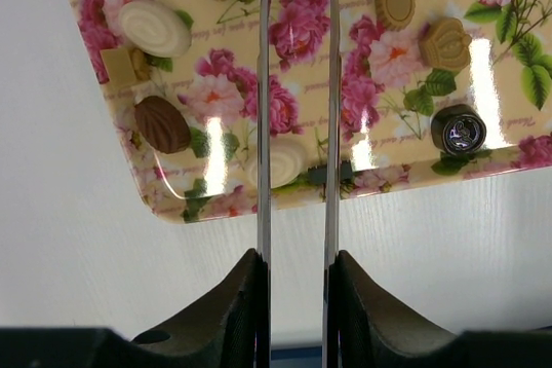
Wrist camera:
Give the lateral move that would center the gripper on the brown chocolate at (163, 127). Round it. left 8 cm
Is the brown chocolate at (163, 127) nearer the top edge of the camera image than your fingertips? yes
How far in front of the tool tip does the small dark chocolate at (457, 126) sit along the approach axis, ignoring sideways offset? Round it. 9 cm
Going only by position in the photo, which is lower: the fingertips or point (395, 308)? point (395, 308)
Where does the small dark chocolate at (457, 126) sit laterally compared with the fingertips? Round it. right 9 cm
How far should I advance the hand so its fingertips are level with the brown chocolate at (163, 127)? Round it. 10 cm
